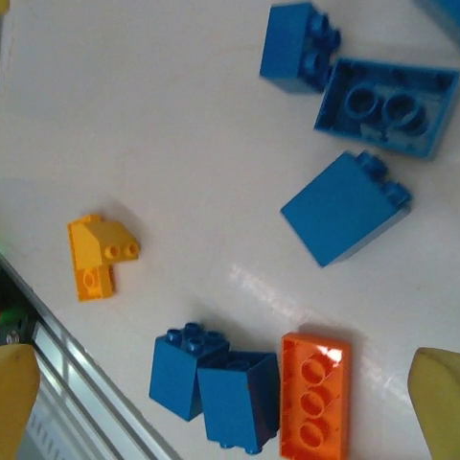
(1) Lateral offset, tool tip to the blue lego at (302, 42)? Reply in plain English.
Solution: Something like 0.033 m right.
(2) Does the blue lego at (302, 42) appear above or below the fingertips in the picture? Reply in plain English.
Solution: In the picture, the blue lego at (302, 42) is above the fingertips.
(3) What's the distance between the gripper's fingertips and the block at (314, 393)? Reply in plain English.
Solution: About 0.107 m from the block at (314, 393).
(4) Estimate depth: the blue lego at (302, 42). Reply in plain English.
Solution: 0.159 m.
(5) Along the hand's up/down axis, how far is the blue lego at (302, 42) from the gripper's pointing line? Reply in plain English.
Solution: The blue lego at (302, 42) is 0.072 m up.
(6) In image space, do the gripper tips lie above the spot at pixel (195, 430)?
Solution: Yes.
